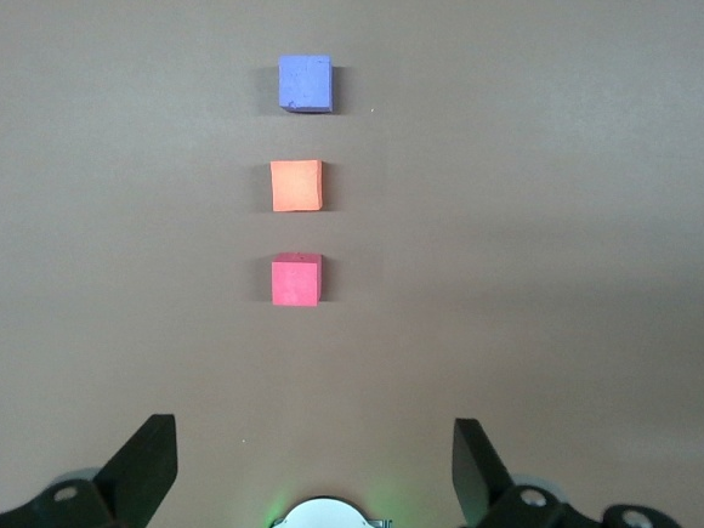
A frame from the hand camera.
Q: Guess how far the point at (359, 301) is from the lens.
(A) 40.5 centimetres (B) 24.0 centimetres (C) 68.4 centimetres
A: C
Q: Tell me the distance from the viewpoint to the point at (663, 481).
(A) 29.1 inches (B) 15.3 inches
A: A
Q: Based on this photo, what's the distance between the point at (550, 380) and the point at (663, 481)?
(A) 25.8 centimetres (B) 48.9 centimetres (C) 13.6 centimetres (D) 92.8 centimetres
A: A
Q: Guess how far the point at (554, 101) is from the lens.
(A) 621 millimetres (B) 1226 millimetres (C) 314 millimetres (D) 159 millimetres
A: A
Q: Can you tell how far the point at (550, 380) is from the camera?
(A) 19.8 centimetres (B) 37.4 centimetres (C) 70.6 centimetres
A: C
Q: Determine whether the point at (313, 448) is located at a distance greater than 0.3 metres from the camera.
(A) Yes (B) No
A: A
